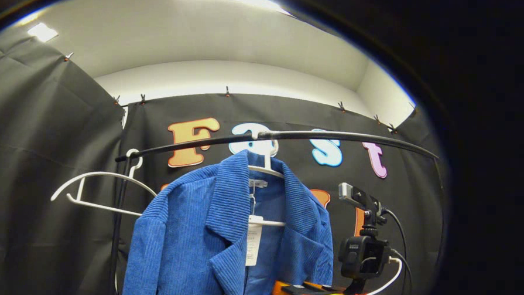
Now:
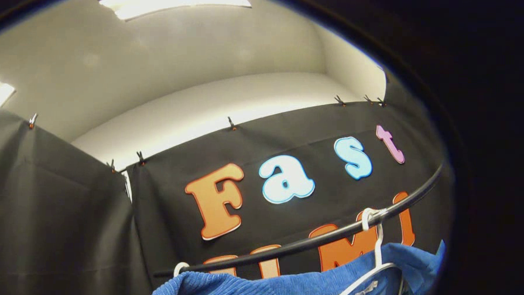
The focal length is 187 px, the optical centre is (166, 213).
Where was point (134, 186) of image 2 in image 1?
[129, 119]
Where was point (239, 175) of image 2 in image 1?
[215, 127]
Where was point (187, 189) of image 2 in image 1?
[169, 127]
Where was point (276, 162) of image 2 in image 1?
[249, 127]
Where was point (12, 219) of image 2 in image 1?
[31, 112]
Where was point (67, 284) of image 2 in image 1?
[49, 168]
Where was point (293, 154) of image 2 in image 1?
[267, 125]
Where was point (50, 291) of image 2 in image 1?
[36, 168]
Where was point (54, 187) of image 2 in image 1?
[67, 100]
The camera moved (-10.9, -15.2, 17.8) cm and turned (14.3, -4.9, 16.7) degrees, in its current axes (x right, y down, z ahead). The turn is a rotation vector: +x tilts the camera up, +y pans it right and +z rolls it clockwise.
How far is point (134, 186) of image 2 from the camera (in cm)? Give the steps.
Match in image 1: (129, 119)
Lens distortion: too large to triangulate
Estimated depth: about 99.1 cm
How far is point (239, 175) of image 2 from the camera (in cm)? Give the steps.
Match in image 1: (215, 127)
Lens distortion: too large to triangulate
Estimated depth: about 73.1 cm
